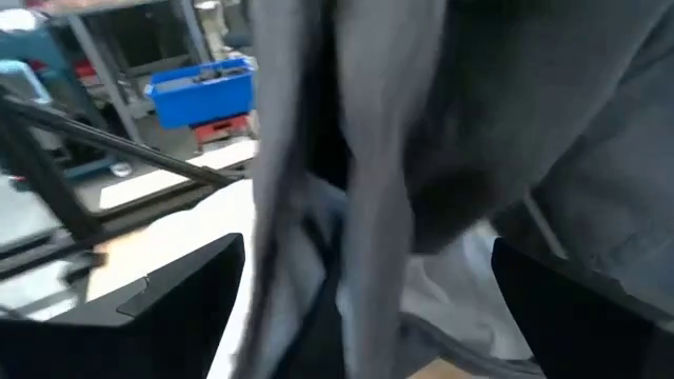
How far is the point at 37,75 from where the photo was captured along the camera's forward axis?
1867 millimetres

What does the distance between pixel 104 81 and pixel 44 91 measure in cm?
32.1

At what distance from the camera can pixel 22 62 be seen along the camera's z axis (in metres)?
1.80

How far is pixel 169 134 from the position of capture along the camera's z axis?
216.6 centimetres

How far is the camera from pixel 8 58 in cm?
182.4

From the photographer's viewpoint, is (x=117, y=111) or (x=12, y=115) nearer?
(x=12, y=115)

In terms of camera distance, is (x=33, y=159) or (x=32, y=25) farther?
(x=32, y=25)

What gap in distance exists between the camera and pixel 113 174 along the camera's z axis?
2215 millimetres

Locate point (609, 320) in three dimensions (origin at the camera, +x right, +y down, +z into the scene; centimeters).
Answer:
(5.3, 2.5, 6.7)

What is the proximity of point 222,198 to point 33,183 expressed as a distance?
27.6 cm

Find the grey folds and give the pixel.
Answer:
(422, 137)

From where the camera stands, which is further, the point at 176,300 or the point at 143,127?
the point at 143,127

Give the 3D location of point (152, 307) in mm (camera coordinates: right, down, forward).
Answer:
(-34, 21, 62)

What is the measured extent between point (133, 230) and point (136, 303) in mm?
590

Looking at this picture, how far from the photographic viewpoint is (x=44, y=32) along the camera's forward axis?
6.021 feet

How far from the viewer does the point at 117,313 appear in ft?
0.19

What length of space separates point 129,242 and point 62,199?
11.0cm

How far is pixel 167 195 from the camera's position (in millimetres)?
616
